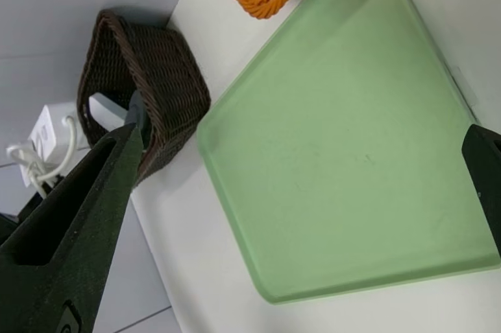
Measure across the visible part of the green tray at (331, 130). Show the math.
Actual size ≈ 27.5 cm
Edges: (287, 18), (396, 283)
Apparent size = √((396 - 287)² + (283 - 18)²) = 287 px
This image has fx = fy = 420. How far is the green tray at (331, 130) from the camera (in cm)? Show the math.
Distance from the camera = focal length · actual size / apparent size = 420 · 27.5 / 287 = 40.2 cm
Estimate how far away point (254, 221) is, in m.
0.560
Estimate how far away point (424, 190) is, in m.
0.340
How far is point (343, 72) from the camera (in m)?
0.379
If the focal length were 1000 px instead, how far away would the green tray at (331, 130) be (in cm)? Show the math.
Distance from the camera = focal length · actual size / apparent size = 1000 · 27.5 / 287 = 95.8 cm
